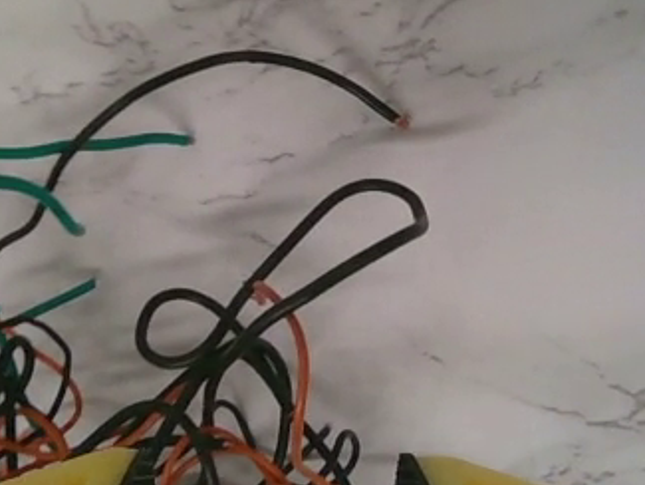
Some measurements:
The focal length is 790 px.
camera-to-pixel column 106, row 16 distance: 8.1 in
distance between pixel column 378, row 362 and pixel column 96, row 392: 3.3 in
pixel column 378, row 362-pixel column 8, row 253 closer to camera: pixel column 378, row 362
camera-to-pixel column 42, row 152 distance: 8.5 in
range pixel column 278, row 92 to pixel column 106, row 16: 2.2 in
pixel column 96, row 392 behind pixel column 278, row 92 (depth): 1.2 in
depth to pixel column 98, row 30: 8.2 in
